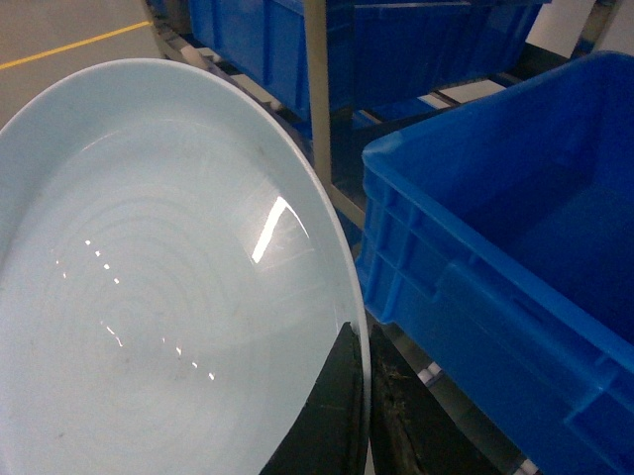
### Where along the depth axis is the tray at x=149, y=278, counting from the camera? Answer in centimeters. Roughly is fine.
13

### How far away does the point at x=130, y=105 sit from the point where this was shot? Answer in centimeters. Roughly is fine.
13

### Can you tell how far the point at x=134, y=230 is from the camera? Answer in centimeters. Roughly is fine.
14

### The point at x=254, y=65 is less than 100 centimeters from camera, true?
yes

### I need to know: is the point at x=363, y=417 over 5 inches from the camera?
no

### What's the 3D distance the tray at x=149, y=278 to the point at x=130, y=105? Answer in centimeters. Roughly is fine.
6

